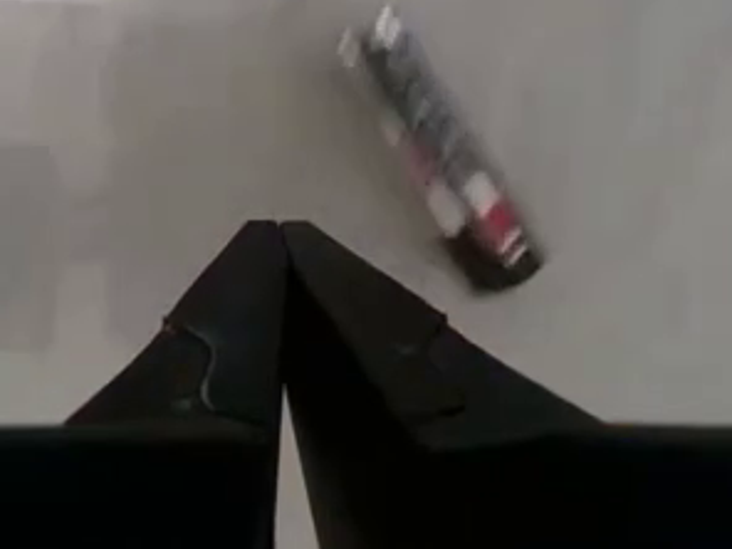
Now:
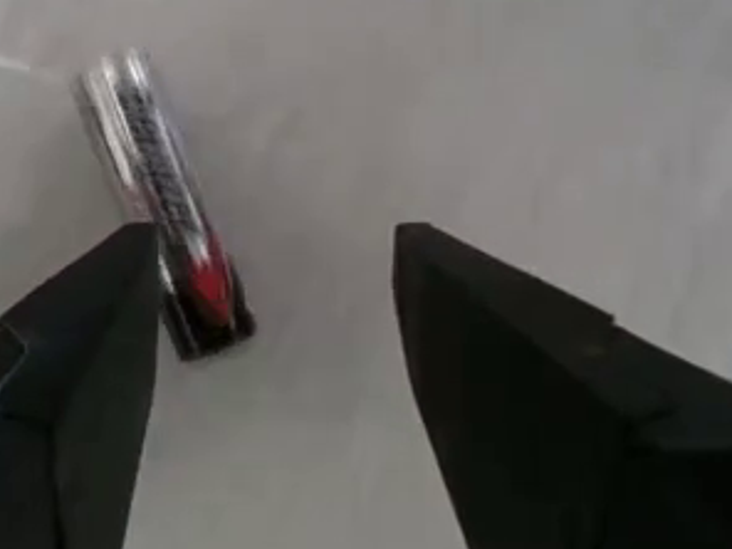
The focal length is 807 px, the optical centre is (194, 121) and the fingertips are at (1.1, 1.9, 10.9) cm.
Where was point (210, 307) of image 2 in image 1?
[506, 244]
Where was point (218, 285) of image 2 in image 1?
[507, 223]
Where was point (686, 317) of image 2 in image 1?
out of view
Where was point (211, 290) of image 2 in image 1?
[500, 229]
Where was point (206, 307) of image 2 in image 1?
[502, 245]
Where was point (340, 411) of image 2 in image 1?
[644, 320]
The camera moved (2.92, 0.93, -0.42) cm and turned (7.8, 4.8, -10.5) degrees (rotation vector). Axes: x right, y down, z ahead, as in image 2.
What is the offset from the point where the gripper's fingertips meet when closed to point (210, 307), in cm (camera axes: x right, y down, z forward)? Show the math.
Same point in image 1: (506, 244)
Lens distortion: small
Corrected for the turn = (506, 244) rotated by (-7.8, -4.8, 10.5) degrees = (403, 404)
Parallax in x = 403 - 210 = 193 px
Pixels from centre = 403 - 194 = 209 px
Depth = (focal length × move right - pixels from centre × move ahead) / parallax = (807 × 2.92 - 209 × (-0.42)) / 193 = (2356.44 - (-87.78)) / 193 = 2444.22 / 193 = 12.7 cm
Right of the camera = (x - centre x) × depth / focal length = (210 - 194) × 12.7 / 807 = 0.3 cm
Down from the camera = (y - centre y) × depth / focal length = (307 - 121) × 12.7 / 807 = 2.9 cm
From the fingertips = (right, down, depth) - fingertips = (0.3, 2.9, 12.7) - (1.1, 1.9, 10.9) = (-0.8, 1.0, 1.8) cm
Would the fingertips close on that exact spot? maybe
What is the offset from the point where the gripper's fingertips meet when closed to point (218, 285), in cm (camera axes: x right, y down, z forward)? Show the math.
Same point in image 1: (507, 223)
Lens distortion: small
Corrected for the turn = (507, 223) rotated by (-7.8, -4.8, 10.5) degrees = (407, 382)
Parallax in x = 407 - 218 = 189 px
Pixels from centre = 407 - 194 = 213 px
Depth = (focal length × move right - pixels from centre × move ahead) / parallax = (807 × 2.92 - 213 × (-0.42)) / 189 = (2356.44 - (-89.46)) / 189 = 2445.9 / 189 = 12.9 cm
Right of the camera = (x - centre x) × depth / focal length = (218 - 194) × 12.9 / 807 = 0.4 cm
Down from the camera = (y - centre y) × depth / focal length = (285 - 121) × 12.9 / 807 = 2.6 cm
From the fingertips = (right, down, depth) - fingertips = (0.4, 2.6, 12.9) - (1.1, 1.9, 10.9) = (-0.7, 0.7, 2.0) cm
Would the fingertips close on that exact spot? no
